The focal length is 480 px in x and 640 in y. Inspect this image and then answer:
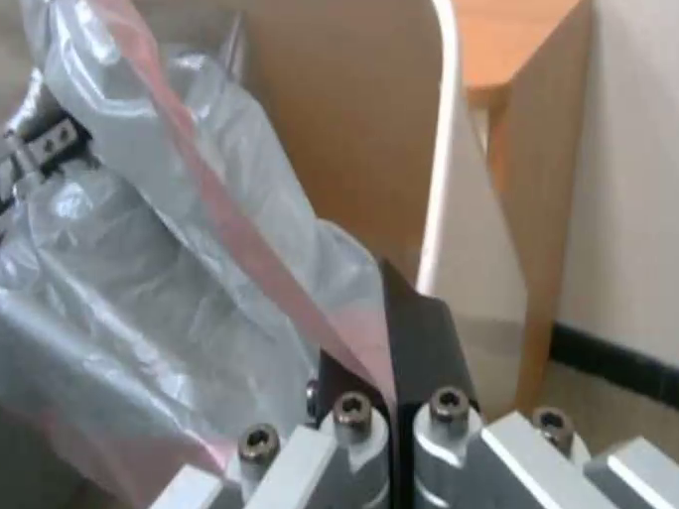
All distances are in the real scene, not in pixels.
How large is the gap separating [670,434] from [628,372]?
8.3 centimetres

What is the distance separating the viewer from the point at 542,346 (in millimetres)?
731

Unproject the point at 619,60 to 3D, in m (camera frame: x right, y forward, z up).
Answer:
(0.352, 0.595, 0.184)

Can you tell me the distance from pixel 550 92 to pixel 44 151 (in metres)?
0.43

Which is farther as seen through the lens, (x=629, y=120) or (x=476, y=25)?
(x=629, y=120)

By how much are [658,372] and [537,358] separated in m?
0.19

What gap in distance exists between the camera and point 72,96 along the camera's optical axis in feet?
0.66

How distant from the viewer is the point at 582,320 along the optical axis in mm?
762

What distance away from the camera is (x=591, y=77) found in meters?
0.62

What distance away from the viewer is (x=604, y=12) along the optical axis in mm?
586

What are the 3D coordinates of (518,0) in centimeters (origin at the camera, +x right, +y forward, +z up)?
(20.3, 54.0, 21.7)

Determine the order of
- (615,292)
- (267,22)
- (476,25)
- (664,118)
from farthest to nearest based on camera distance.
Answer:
(615,292)
(664,118)
(476,25)
(267,22)

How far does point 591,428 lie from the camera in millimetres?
703

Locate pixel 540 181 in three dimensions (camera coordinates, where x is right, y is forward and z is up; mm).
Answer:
(212, 506, 58)

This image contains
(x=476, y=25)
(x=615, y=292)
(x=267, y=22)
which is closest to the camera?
(x=267, y=22)

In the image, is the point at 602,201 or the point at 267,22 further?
the point at 602,201

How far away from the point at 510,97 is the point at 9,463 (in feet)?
2.08

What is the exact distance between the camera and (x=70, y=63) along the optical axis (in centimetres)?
20.2

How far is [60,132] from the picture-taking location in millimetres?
245

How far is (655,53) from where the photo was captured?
0.57 meters

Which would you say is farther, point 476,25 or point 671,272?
point 671,272

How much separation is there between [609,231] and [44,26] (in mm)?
701

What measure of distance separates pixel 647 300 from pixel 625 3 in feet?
1.04
